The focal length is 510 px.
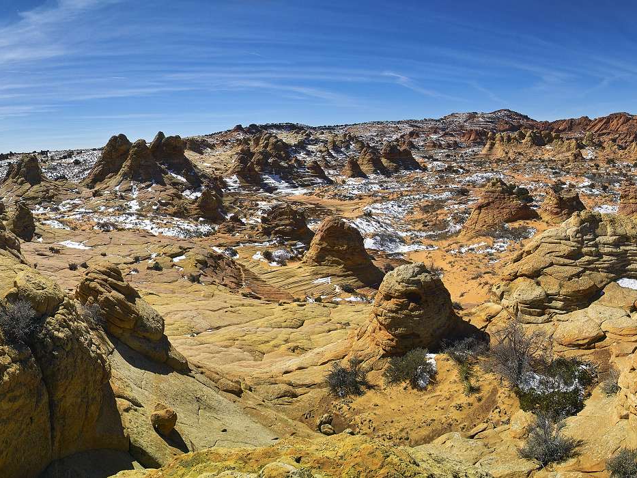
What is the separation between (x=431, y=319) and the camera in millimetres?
15180

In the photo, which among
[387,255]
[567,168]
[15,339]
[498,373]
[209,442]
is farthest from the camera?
[567,168]

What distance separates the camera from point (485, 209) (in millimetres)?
40275

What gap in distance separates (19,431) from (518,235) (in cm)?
3445

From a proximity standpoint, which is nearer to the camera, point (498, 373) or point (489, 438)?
point (489, 438)

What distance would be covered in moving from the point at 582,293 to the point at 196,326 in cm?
1320

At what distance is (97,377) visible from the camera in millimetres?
8652

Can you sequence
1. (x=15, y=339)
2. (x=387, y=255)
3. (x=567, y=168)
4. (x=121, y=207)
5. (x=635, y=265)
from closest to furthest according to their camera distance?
(x=15, y=339) < (x=635, y=265) < (x=387, y=255) < (x=121, y=207) < (x=567, y=168)

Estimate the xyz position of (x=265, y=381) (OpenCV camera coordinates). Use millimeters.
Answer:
(-1234, 3779, 14481)

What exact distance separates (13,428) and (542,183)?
62.3 metres

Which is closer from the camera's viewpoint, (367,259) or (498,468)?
(498,468)

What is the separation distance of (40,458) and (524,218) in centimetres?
3831

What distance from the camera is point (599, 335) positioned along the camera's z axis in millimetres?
13252

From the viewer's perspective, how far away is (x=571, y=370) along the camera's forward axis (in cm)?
1212

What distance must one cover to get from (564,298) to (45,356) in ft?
46.1

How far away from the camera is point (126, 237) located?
36924 mm

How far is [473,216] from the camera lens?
134ft

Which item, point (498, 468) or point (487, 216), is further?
point (487, 216)

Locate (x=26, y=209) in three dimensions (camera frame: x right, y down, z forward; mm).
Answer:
(-15682, -1685, 34501)

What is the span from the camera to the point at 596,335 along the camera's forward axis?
13.3 m

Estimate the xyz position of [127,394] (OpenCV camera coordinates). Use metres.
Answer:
(-3.03, 2.62, 9.80)

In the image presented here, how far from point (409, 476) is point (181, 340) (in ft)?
43.2

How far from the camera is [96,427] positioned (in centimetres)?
843
